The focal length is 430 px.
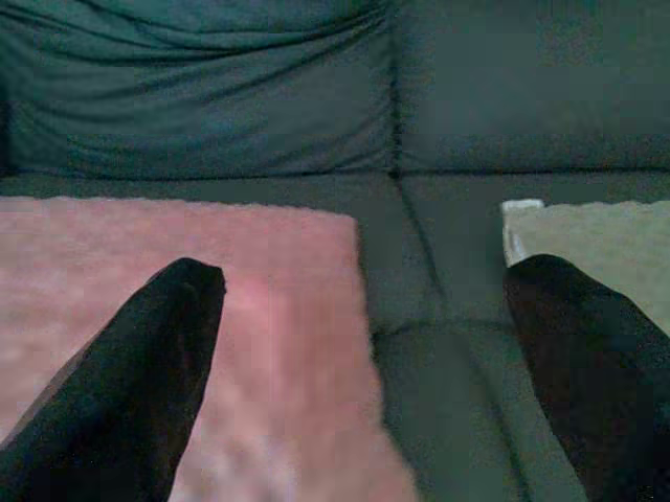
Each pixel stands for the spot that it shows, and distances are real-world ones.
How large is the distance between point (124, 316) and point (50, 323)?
0.152 meters

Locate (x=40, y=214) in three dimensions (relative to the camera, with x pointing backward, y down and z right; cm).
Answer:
(-26.2, -2.0, -18.5)

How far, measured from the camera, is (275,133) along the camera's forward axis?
496mm

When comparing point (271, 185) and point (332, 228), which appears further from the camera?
point (271, 185)

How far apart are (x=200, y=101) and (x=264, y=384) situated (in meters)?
0.396

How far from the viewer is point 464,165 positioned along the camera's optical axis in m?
0.520

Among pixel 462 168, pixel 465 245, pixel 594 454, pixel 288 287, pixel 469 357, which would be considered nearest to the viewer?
pixel 594 454

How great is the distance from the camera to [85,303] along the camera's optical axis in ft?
0.651

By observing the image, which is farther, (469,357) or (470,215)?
(470,215)

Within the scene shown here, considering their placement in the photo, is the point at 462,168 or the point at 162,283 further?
the point at 462,168

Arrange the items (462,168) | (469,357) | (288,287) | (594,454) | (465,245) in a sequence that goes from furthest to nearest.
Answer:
(462,168), (465,245), (469,357), (288,287), (594,454)

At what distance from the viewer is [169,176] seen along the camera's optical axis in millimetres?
496

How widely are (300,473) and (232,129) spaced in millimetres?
413

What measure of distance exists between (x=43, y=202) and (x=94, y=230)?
0.061 metres

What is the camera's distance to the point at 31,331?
7.27 inches

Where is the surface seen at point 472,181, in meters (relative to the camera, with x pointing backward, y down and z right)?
(-0.502, -0.078, 0.164)

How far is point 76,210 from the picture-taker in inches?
10.63

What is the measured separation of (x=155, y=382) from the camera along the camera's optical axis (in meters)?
0.063

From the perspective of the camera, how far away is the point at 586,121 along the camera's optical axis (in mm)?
498

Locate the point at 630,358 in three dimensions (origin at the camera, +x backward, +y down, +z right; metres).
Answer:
(-0.061, 0.016, 0.043)

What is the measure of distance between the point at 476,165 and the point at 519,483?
1.241ft

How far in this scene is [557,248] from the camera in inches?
11.83

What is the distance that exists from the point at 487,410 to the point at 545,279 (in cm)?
20.6
